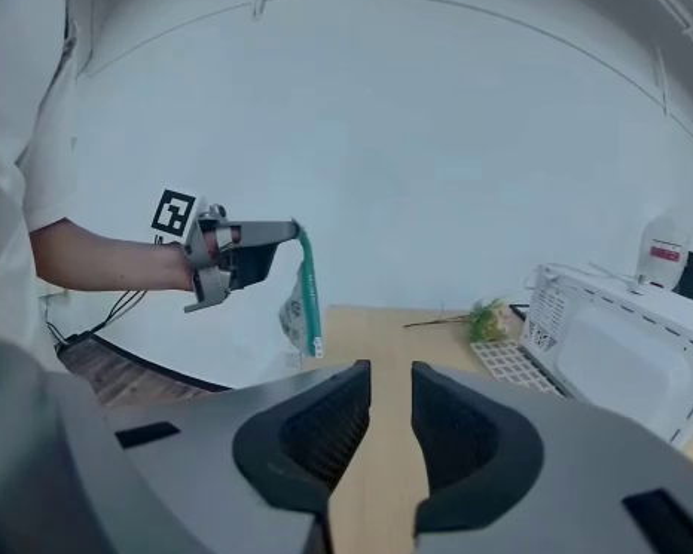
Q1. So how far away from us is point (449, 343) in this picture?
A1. 593mm

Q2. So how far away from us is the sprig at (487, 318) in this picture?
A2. 569mm

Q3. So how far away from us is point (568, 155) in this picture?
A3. 619mm

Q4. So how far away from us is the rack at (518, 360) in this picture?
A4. 475mm

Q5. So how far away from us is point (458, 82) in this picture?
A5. 632mm

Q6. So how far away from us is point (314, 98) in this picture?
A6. 748mm

